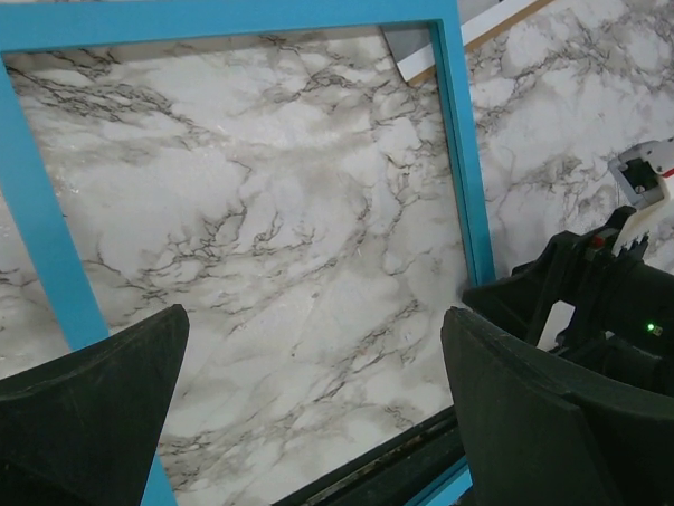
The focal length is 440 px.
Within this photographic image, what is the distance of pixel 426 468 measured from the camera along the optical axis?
0.415 metres

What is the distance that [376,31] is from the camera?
34.5cm

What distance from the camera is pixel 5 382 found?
0.084m

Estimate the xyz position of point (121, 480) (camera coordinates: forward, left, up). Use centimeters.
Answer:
(10.0, 5.1, -5.4)

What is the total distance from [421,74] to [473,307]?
0.209 meters

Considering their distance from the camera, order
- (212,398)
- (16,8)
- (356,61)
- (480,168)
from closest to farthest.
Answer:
(16,8), (212,398), (356,61), (480,168)

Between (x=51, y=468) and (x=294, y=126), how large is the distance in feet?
0.895

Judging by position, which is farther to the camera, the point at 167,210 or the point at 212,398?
the point at 212,398

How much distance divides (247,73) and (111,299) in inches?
6.71

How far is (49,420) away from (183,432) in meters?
0.239

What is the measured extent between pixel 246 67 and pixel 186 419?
9.42 inches

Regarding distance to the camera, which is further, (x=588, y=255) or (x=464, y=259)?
(x=464, y=259)

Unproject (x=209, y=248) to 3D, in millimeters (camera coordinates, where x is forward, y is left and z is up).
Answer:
(290, 84, 3)

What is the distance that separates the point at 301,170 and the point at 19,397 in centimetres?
26.3

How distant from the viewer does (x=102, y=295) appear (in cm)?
25.8

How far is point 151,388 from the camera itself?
0.386 ft

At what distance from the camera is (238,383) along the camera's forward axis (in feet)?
1.007

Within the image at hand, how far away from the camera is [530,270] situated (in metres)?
0.338

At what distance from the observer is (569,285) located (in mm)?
325

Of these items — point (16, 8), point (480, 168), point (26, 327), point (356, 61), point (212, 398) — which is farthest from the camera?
point (480, 168)

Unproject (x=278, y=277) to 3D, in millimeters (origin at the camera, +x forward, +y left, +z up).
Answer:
(318, 42, -18)

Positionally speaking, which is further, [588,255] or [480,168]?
[480,168]

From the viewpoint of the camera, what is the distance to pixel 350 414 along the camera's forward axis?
1.183ft
